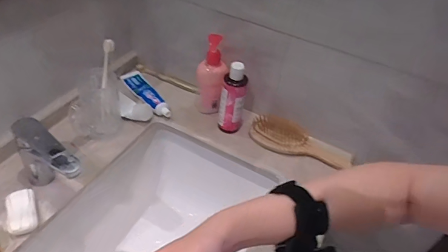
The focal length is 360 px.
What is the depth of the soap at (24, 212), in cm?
60.0
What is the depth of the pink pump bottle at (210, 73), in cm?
78.9
